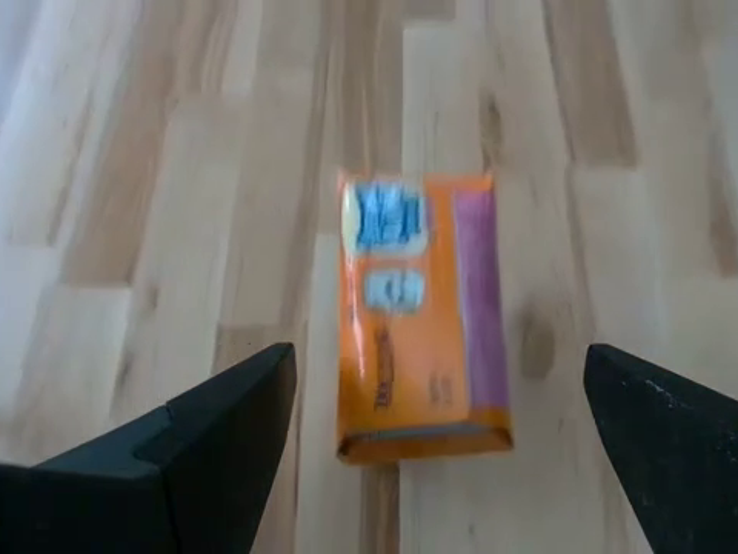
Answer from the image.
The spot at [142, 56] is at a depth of thirty centimetres.
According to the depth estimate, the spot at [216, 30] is thirty-one centimetres from the camera.
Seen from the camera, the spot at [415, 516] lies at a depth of twenty-one centimetres.
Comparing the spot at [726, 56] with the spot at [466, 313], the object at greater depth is the spot at [726, 56].
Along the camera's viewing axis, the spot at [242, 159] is twenty-eight centimetres out.
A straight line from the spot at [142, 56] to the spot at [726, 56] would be thirty-six centimetres long.
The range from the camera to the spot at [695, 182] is twenty-six centimetres.
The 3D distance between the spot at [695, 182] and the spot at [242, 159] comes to twenty-five centimetres.
